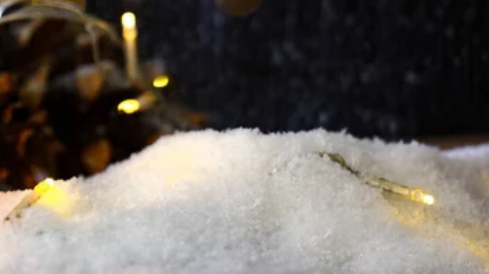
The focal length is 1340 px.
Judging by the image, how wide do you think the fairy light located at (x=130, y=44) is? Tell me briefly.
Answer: About 0.2 inches, judging by the image.
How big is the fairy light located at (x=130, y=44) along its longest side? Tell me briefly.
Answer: Best guess, 1.2 inches.
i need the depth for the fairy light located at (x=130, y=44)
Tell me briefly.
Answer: The camera is 24.2 inches from the fairy light located at (x=130, y=44).
